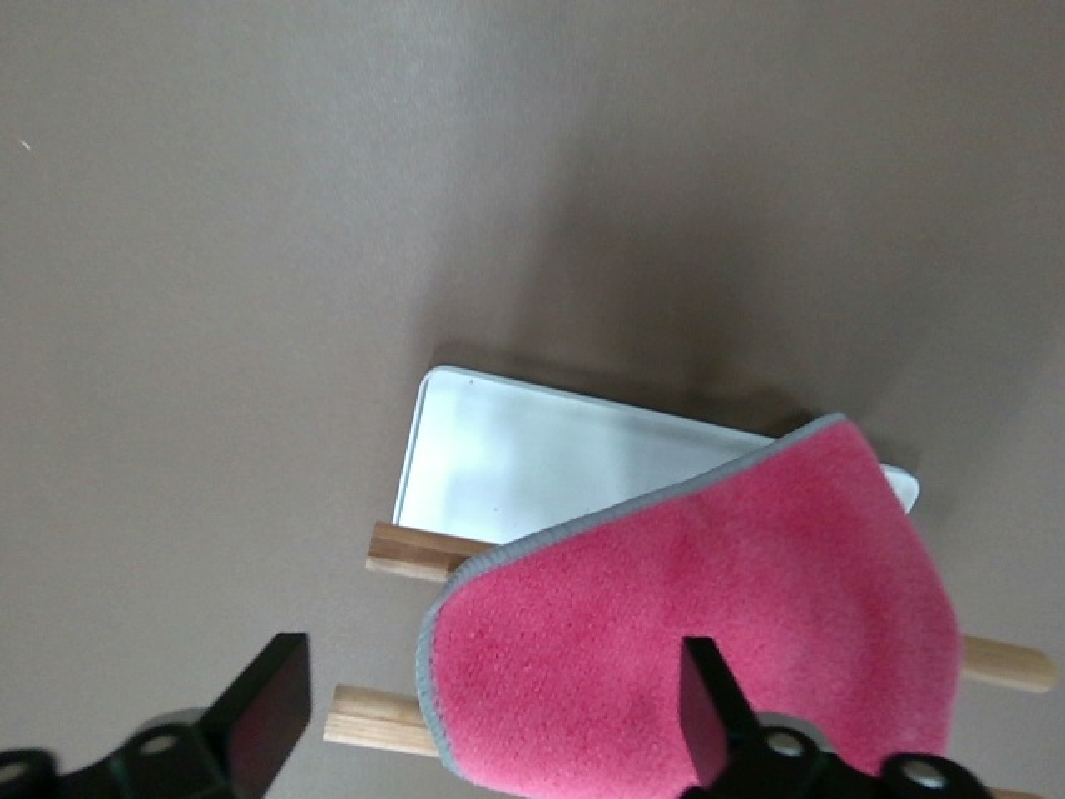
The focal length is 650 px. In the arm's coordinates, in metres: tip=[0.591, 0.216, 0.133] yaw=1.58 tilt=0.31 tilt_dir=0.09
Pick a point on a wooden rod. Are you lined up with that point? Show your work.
Wooden rod: at (401, 550)
Going straight down, the gripper lands at: (499, 590)
Offset right in the picture ≈ -0.029 m
Offset up in the picture ≈ 0.007 m
Picture right, in the arm's axes = (cos(yaw), sin(yaw)) = (cos(1.58), sin(1.58)) = (-0.009, 1.000)
Picture up, in the arm's axes = (-sin(yaw), cos(yaw)) = (-1.000, -0.009)
Move = offset right × picture right + offset up × picture up = -0.029 × (-0.009, 1.000) + 0.007 × (-1.000, -0.009) = (-0.007, -0.029) m
Target = tip + move = (0.591, 0.216) + (-0.007, -0.029) = (0.584, 0.187) m
Distance to move = √((-0.007)² + (-0.029)²) = 0.030 m
Lined up (within 0.02 m)? 0.030 ≥ 0.02, so no
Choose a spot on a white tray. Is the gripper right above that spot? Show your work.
White tray: at (511, 458)
Going straight down, the gripper lands at: (499, 590)
Offset right in the picture ≈ 0.003 m
Offset up in the picture ≈ -0.015 m (measured parallel to the ground, though from here the point appears above the landing spot)
Picture right, in the arm's axes = (cos(yaw), sin(yaw)) = (cos(1.58), sin(1.58)) = (-0.009, 1.000)
Picture up, in the arm's axes = (-sin(yaw), cos(yaw)) = (-1.000, -0.009)
Move = offset right × picture right + offset up × picture up = 0.003 × (-0.009, 1.000) + (-0.015) × (-1.000, -0.009) = (0.015, 0.003) m
Target = tip + move = (0.591, 0.216) + (0.015, 0.003) = (0.606, 0.219) m
Distance to move = √(0.015² + 0.003²) = 0.015 m
Lined up (within 0.02 m)? 0.015 < 0.02, so yes
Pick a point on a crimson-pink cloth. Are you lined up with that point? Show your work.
Crimson-pink cloth: at (786, 556)
Going straight down, the gripper lands at: (499, 590)
Offset right in the picture ≈ 0.095 m
Offset up in the picture ≈ -0.010 m (measured parallel to the ground, though from here the point appears above the landing spot)
Picture right, in the arm's axes = (cos(yaw), sin(yaw)) = (cos(1.58), sin(1.58)) = (-0.009, 1.000)
Picture up, in the arm's axes = (-sin(yaw), cos(yaw)) = (-1.000, -0.009)
Move = offset right × picture right + offset up × picture up = 0.095 × (-0.009, 1.000) + (-0.010) × (-1.000, -0.009) = (0.009, 0.095) m
Target = tip + move = (0.591, 0.216) + (0.009, 0.095) = (0.600, 0.311) m
Distance to move = √(0.009² + 0.095²) = 0.095 m
Lined up (within 0.02 m)? 0.095 ≥ 0.02, so no
